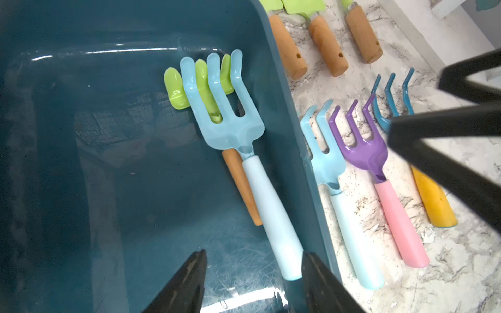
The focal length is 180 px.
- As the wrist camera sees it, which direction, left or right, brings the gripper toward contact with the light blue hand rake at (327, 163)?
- Right.
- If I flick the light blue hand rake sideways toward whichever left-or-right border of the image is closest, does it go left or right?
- Right.
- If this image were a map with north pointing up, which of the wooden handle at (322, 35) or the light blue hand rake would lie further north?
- The wooden handle.
